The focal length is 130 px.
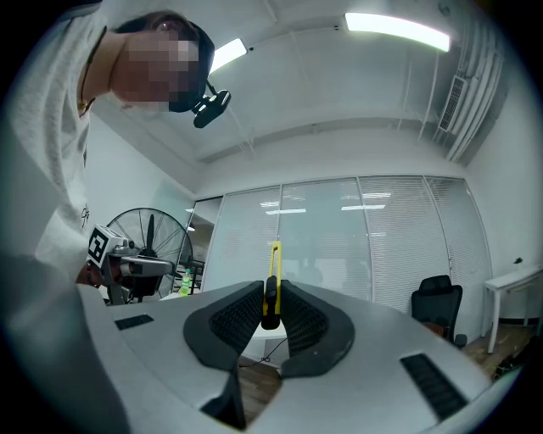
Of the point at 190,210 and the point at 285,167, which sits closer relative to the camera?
the point at 285,167

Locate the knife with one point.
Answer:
[275, 269]

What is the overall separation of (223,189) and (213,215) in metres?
0.53

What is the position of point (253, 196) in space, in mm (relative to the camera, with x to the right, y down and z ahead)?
(-317, -341, 2010)

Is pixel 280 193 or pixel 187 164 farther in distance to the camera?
pixel 187 164

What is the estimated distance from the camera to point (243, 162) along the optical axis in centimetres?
245.7

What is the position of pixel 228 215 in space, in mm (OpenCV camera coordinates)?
(-721, -30, 2015)

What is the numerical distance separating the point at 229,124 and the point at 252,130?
44.3 cm

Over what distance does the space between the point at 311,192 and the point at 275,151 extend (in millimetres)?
1204

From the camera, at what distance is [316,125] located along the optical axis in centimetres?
196.5

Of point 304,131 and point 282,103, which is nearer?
point 282,103

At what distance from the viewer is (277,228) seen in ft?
5.37

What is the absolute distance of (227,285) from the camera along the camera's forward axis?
1.52 m

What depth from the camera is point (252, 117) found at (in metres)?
1.91

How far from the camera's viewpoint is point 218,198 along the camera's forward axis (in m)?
2.35

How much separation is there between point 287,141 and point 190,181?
2.24 meters

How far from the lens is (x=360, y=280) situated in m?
1.07

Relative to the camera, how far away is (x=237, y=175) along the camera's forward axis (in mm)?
2348
